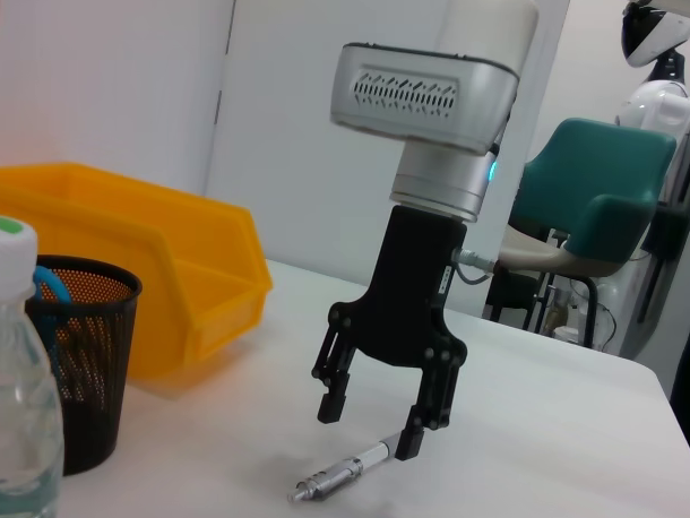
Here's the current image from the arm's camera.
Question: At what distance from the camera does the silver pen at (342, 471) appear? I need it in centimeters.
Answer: 43

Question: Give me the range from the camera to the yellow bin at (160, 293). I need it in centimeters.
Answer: 48

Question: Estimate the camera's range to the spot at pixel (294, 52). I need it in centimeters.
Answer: 88

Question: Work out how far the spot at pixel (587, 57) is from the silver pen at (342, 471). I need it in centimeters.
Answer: 227

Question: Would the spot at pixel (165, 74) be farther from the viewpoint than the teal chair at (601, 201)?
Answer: no

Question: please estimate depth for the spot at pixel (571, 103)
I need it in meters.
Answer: 2.42

